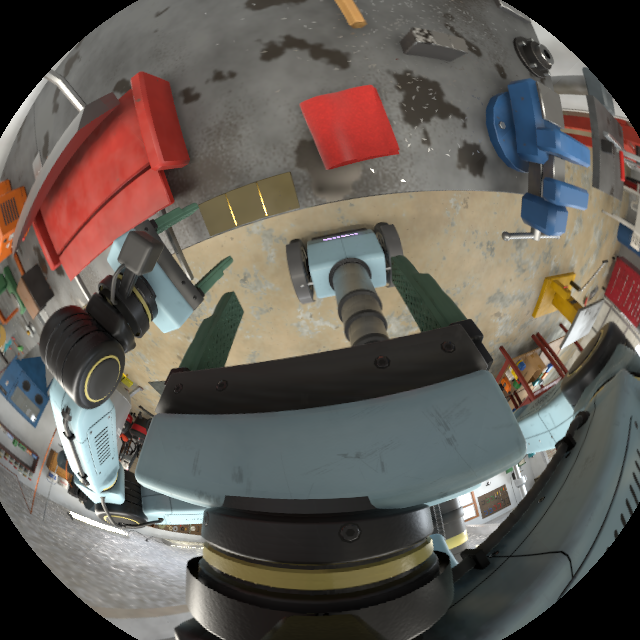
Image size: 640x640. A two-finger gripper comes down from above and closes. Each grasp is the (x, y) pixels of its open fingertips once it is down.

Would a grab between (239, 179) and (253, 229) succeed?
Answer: Yes

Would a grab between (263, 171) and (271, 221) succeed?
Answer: Yes

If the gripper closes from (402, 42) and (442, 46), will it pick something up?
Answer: No

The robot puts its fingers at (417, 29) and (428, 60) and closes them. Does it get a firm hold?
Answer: Yes

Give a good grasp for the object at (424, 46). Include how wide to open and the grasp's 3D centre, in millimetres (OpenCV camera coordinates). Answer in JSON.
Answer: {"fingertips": [[411, 25], [440, 65]], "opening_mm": 87, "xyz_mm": [159, -411, 108]}

